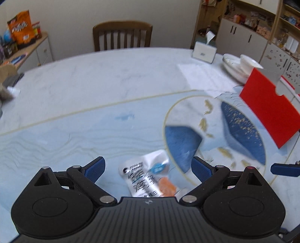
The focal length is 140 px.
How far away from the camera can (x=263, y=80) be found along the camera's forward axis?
263 millimetres

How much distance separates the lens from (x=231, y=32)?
5.515 feet

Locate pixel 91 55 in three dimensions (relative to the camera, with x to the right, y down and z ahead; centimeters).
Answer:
(-20.5, -25.0, 43.2)

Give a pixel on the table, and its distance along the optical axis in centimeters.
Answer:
(93, 84), 32.1 centimeters

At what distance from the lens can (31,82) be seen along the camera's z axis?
32.0 centimetres

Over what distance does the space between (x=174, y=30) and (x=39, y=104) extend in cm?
124.3

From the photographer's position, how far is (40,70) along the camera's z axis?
0.363 m

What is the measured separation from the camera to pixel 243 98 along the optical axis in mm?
350

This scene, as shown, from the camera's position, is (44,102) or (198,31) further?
(198,31)

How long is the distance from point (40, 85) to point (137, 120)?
317 mm

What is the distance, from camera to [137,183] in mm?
172

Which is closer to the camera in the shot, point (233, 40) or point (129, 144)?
point (129, 144)

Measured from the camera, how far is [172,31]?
41.69 inches

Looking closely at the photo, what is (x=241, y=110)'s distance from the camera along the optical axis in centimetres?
31.7

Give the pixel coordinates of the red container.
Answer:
[270, 110]

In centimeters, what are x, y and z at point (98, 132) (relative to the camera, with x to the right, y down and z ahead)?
(-8.6, 1.4, 23.3)

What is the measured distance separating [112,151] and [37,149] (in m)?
0.146

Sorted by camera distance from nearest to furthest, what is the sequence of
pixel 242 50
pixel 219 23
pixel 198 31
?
pixel 242 50 → pixel 219 23 → pixel 198 31

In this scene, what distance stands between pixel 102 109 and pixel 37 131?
147 mm
